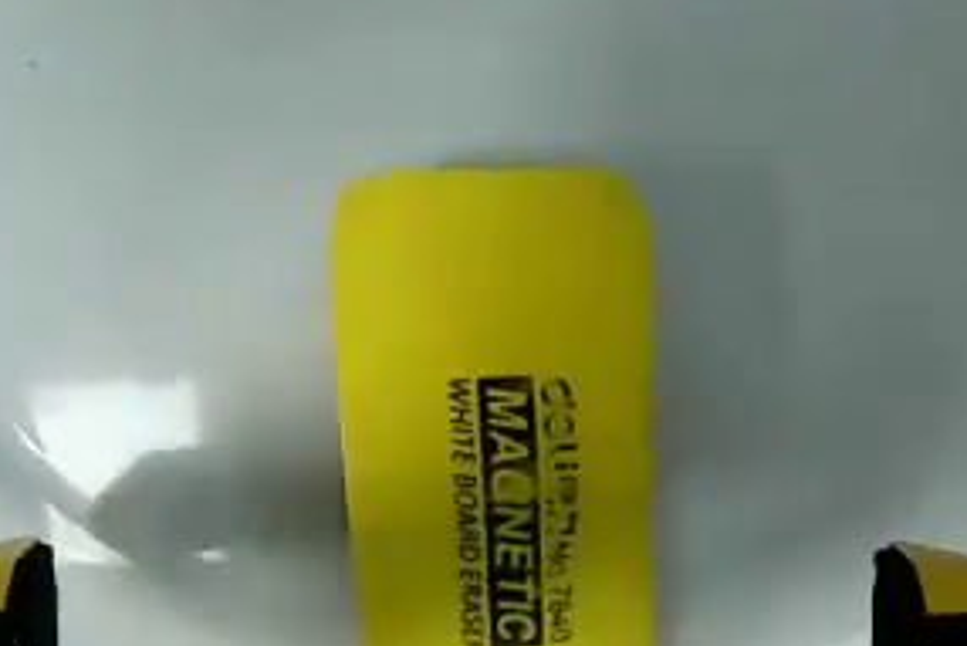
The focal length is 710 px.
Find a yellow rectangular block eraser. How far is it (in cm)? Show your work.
Pixel: (495, 299)
Opposite edges: (344, 484), (649, 481)
Span in pixels = sqrt((649 - 344)^2 + (484 - 481)^2) = 305 px
Physical span ≈ 4.7 cm
Distance = focal length * physical span / span in pixels = 710 * 4.7 / 305 = 10.9 cm
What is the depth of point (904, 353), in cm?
13.8
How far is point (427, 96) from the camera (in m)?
0.135
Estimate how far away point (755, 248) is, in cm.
13.7
